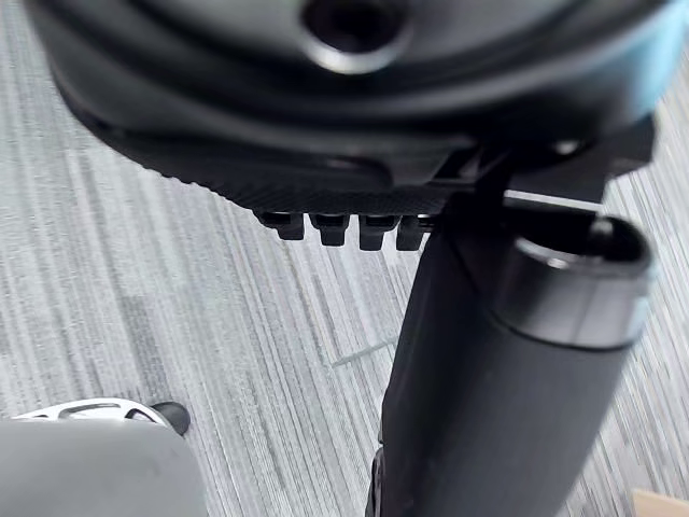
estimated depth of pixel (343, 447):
63.9 cm
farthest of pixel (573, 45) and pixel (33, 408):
pixel (33, 408)
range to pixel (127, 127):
5.6 cm
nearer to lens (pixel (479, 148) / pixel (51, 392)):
pixel (479, 148)
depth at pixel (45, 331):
50.1 cm
